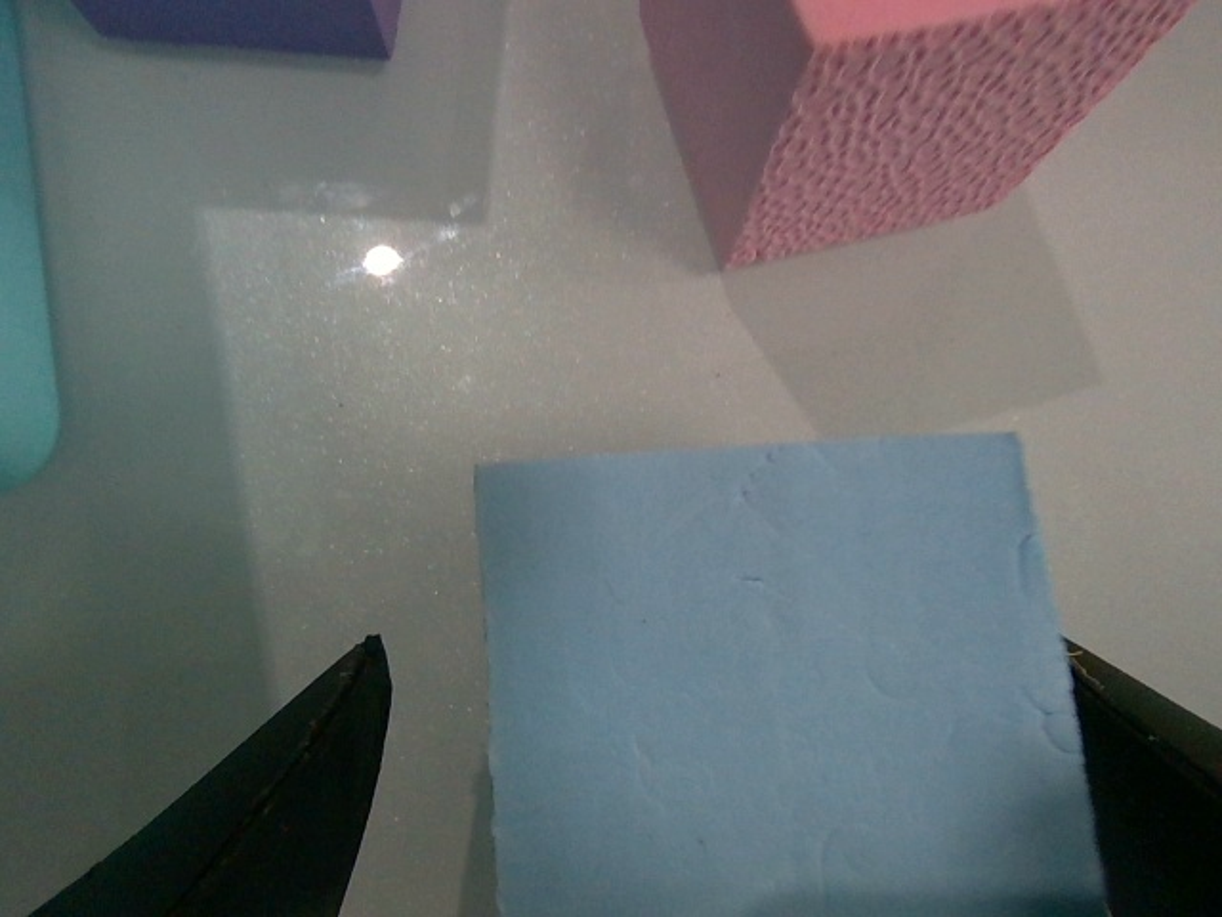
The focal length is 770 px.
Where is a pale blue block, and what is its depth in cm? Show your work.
Pixel: (774, 667)
Endpoints: (490, 702), (1070, 673)
Apparent span = √((1070 − 490)² + (702 − 673)²) = 581 px
Real span ≈ 5.7 cm
Depth = focal length × real span ÷ apparent span = 770 × 5.7 ÷ 581 = 7.6 cm
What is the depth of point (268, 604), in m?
0.13
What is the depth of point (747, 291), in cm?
15.0
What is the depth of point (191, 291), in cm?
14.4
